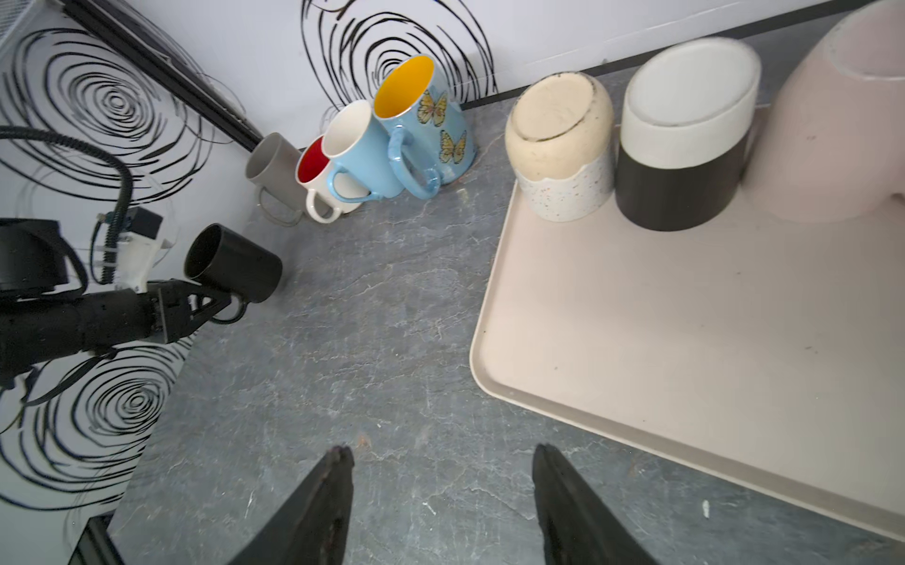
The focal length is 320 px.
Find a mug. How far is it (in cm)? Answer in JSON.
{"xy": [416, 108], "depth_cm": 32.5}
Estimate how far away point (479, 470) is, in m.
0.275
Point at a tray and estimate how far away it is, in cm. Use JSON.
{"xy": [711, 342], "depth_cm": 22.6}
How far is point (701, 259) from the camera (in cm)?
24.8
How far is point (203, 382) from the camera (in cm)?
53.9
